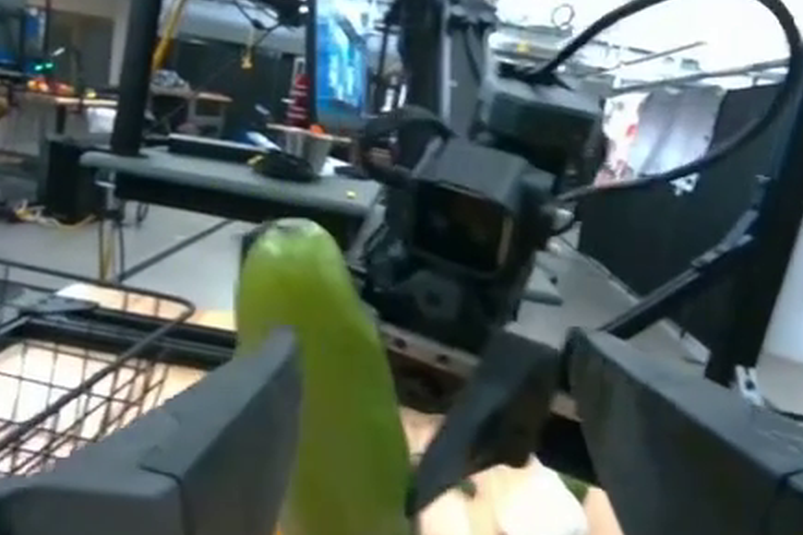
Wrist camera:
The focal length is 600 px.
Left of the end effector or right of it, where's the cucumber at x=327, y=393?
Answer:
left
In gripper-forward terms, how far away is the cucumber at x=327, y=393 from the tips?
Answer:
42 millimeters
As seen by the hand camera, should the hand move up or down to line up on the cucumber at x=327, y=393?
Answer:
down
